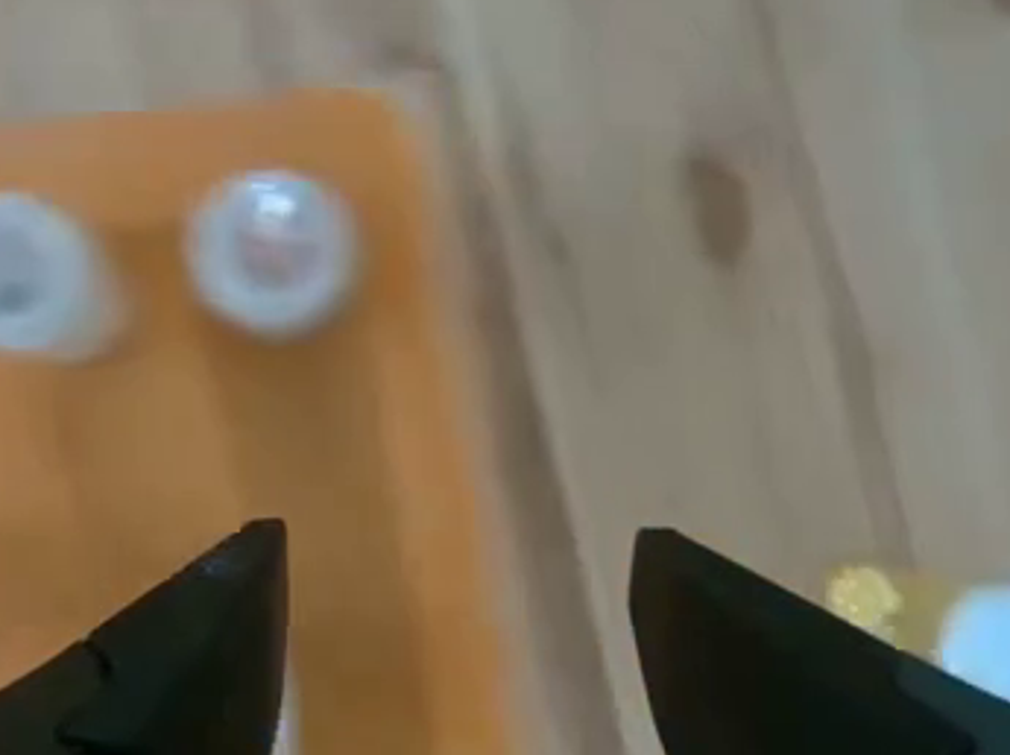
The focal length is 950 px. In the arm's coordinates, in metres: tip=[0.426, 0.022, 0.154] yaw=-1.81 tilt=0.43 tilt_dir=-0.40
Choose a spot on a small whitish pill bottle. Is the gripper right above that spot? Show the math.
Small whitish pill bottle: pixel (13, 285)
Spot straight below the gripper: (385, 523)
Gap right in the picture: about -0.082 m
Gap up in the picture: about 0.053 m
Picture right, in the arm's axes = (cos(yaw), sin(yaw)) = (cos(-1.81), sin(-1.81)) = (-0.237, -0.972)
Picture up, in the arm's axes = (-sin(yaw), cos(yaw)) = (0.972, -0.237)
Move = gap right * picture right + gap up * picture up = -0.082 * (-0.237, -0.972) + 0.053 * (0.972, -0.237) = (0.071, 0.067) m
New position = tip + move = (0.426, 0.022) + (0.071, 0.067) = (0.497, 0.089) m
Length of the move = sqrt(0.071^2 + 0.067^2) = 0.098 m
Lined up (within 0.02 m)? 0.098 >= 0.02, so no
